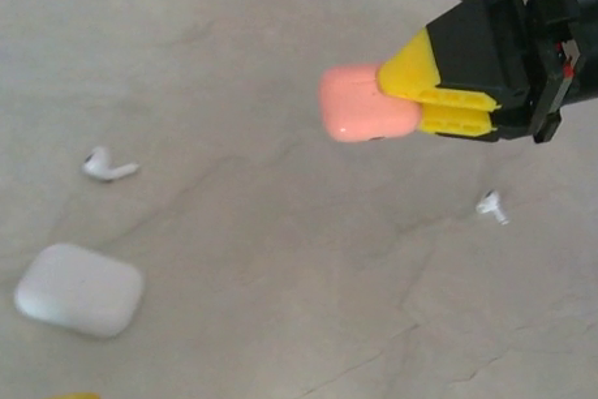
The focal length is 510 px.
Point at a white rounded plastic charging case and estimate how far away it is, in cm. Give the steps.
Pixel: (80, 291)
Edges: (67, 327), (92, 251)
Size in pixels = √((92 - 67)² + (327 - 251)²) = 80 px
True size ≈ 4.4 cm
Distance from the camera = focal length × true size / size in pixels = 510 × 4.4 / 80 = 28.1 cm
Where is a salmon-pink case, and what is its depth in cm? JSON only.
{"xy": [361, 103], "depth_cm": 28.8}
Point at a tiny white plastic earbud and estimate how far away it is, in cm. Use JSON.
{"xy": [100, 167], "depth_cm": 32.9}
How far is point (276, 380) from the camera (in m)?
0.313
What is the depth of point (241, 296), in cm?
33.2
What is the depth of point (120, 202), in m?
0.332
